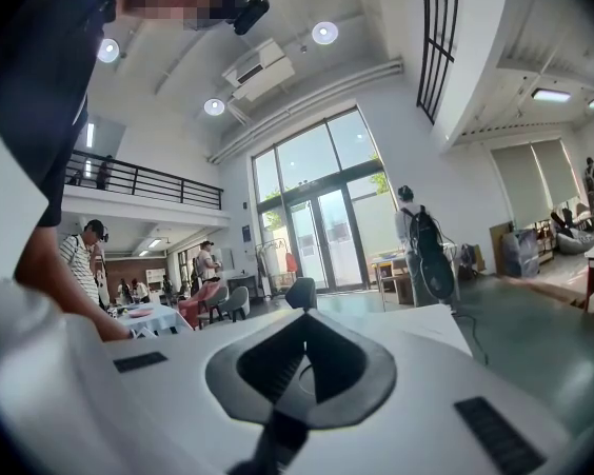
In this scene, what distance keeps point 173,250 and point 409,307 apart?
28.212 feet

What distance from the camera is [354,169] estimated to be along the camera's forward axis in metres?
3.312

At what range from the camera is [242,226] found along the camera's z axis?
4.586 metres

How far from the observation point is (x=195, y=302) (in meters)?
2.300

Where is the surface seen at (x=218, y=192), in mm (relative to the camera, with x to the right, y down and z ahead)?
(-2625, -1481, 4915)

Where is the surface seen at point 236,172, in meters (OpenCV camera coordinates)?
(-1.990, -2.099, 4.787)

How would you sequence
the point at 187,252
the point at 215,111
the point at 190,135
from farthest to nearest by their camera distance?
the point at 187,252 → the point at 190,135 → the point at 215,111

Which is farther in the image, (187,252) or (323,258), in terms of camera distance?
(187,252)

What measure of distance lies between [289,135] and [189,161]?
10.325ft

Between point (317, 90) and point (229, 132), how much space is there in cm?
337.6

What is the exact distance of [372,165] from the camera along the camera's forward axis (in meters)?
3.092

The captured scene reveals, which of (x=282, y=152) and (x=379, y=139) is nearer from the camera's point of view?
(x=379, y=139)

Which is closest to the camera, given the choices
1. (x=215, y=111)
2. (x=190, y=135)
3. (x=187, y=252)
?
(x=215, y=111)

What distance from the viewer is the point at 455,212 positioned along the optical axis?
2.132 metres

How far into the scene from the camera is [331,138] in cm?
362.5

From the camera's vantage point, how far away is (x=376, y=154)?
3086 millimetres

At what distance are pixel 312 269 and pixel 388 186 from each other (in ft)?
8.546

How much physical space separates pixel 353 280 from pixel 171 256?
25.105ft

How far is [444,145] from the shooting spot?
194.0 cm

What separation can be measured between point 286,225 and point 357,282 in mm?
2245

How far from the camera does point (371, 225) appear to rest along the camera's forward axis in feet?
10.484

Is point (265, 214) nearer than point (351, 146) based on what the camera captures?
No

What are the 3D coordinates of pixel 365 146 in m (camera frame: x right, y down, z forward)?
(1.603, -2.136, 3.201)
